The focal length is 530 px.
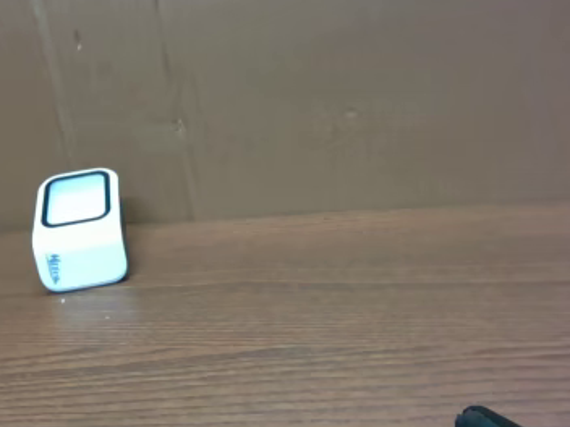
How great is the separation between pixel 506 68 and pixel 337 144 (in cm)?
17.7

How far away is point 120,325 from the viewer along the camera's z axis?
0.442 metres

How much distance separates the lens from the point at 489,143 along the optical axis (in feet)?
1.968

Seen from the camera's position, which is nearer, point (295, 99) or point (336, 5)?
point (336, 5)

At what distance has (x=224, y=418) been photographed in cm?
34.0

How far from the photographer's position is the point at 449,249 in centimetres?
53.1

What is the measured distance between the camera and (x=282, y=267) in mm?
518

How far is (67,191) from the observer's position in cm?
52.9

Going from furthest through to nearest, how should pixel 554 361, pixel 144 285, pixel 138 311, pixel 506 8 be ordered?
pixel 506 8 > pixel 144 285 > pixel 138 311 > pixel 554 361

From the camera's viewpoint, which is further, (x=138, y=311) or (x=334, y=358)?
(x=138, y=311)

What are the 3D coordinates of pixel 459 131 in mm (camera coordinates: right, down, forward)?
(180, -86, 595)

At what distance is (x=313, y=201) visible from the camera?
0.636 meters

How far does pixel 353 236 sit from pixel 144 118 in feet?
0.889

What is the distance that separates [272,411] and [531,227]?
1.153 ft

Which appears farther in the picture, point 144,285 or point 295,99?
point 295,99

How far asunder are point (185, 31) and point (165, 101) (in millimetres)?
79

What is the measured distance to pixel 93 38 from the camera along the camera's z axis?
0.561 m

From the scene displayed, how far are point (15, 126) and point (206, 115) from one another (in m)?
0.240

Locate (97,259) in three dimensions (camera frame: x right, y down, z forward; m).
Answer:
(-0.182, 0.044, 0.488)

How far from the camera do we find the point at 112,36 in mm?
560

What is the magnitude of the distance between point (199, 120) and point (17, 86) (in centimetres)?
22.3

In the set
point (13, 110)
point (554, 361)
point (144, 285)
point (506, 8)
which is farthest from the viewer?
point (13, 110)

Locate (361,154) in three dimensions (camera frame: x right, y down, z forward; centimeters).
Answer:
(8.2, -6.5, 60.9)
